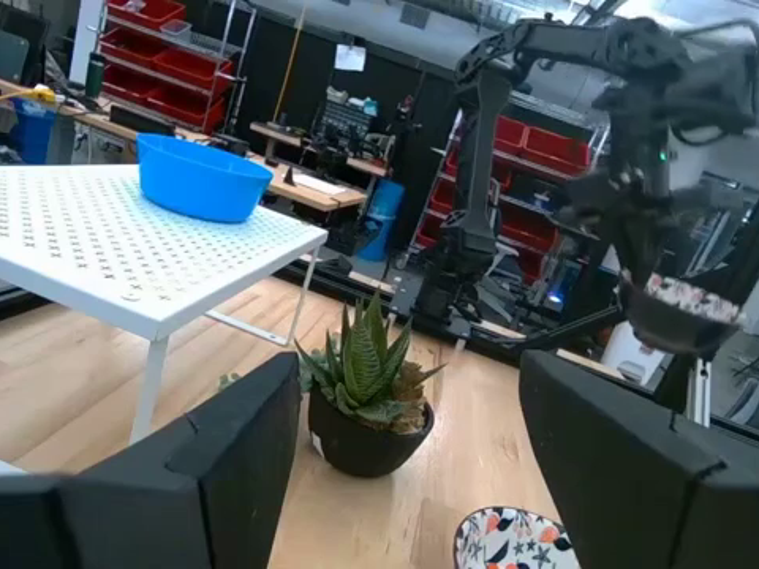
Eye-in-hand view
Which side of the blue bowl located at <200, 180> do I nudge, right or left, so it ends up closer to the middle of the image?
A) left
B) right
A)
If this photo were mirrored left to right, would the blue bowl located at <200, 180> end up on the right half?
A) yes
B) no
A)
